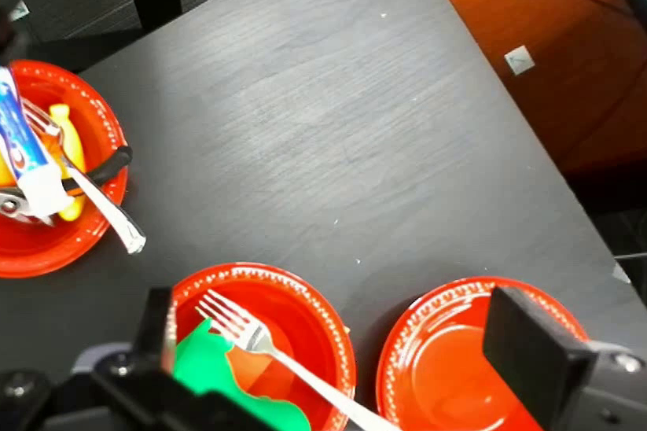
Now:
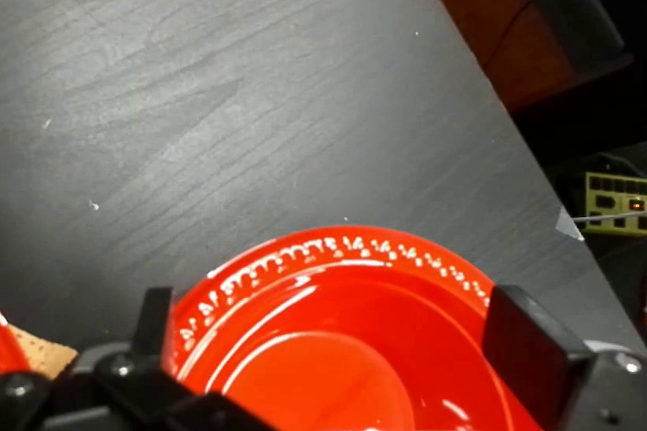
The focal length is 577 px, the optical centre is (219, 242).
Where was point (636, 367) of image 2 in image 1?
on the gripper
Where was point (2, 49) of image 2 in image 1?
[316, 189]
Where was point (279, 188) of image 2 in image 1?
[448, 253]
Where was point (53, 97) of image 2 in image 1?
[338, 210]
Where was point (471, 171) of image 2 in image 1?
[558, 243]
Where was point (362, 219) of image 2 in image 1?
[494, 270]
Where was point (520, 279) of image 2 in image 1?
[587, 304]
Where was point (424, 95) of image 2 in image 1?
[530, 202]
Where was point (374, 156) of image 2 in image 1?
[500, 236]
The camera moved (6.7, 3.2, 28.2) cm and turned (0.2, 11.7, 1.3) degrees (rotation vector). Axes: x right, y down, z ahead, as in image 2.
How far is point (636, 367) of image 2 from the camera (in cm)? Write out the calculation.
Same point in image 1: it moves with the camera, so can't triangulate
Depth by eye ≈ 11.4 cm
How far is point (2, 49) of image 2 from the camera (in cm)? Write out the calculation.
Same point in image 1: (316, 189)
Lens distortion: small
Without the rotation = (316, 189) rotated by (-0.2, -11.7, -1.3) degrees = (196, 191)
Disparity in x = 196 - 2 = 194 px
Pixels from centre = 196 - 219 = -23 px
Depth = (focal length * move right - pixels from centre * move ahead) / disparity = (577 * 6.7 - (-23) * 28.2) / 194 = (3865.9 - (-648.6)) / 194 = 4514.5 / 194 = 23.3 cm
